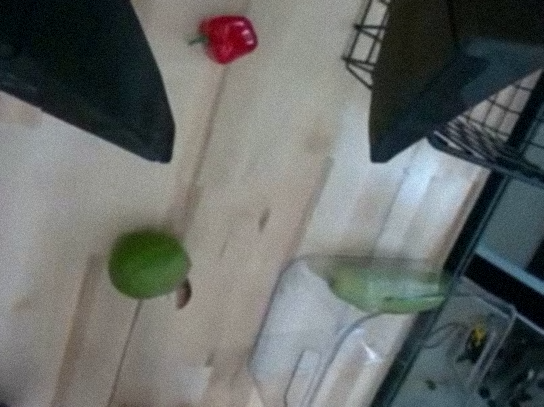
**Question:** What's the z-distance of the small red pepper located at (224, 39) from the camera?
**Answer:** 26.5 centimeters, roughly.

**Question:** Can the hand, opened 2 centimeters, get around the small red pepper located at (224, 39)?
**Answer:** nope

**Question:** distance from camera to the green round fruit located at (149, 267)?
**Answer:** Roughly 28.8 centimeters.

